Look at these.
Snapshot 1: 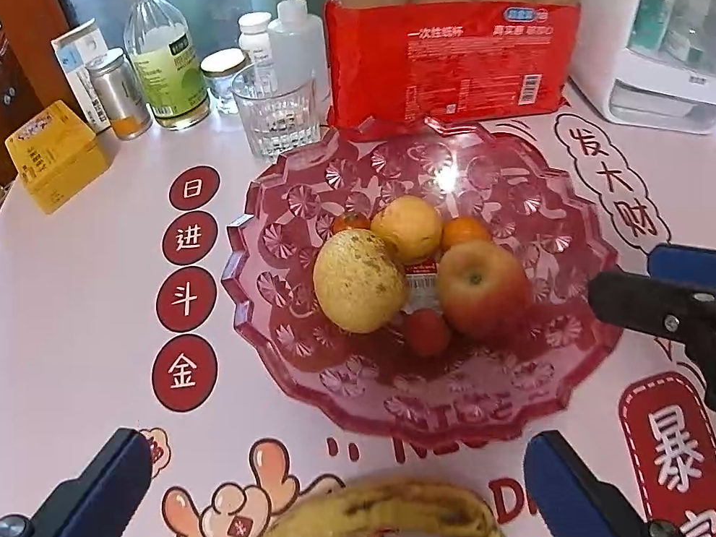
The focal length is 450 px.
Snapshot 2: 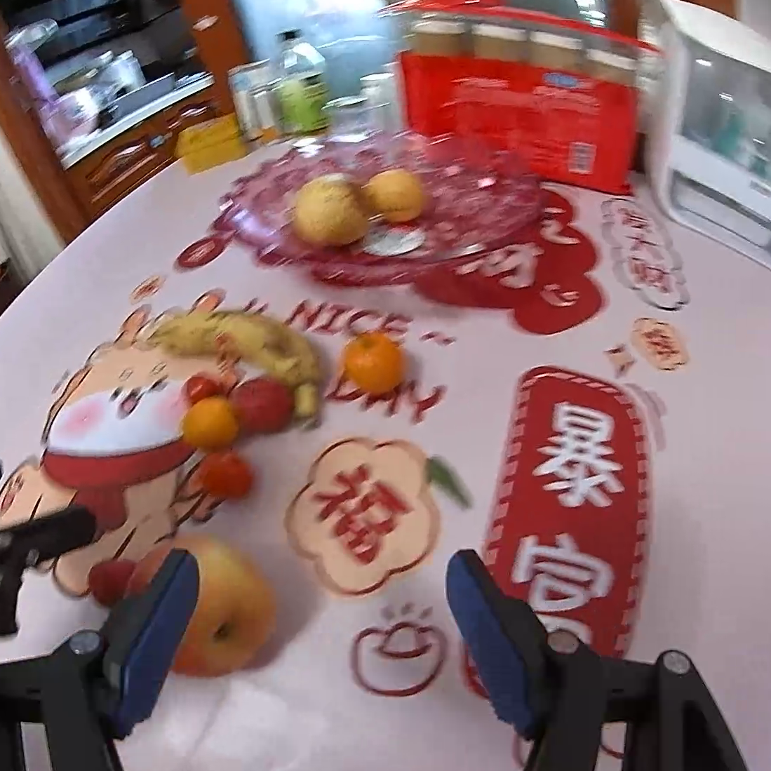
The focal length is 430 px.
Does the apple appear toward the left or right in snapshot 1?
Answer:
right
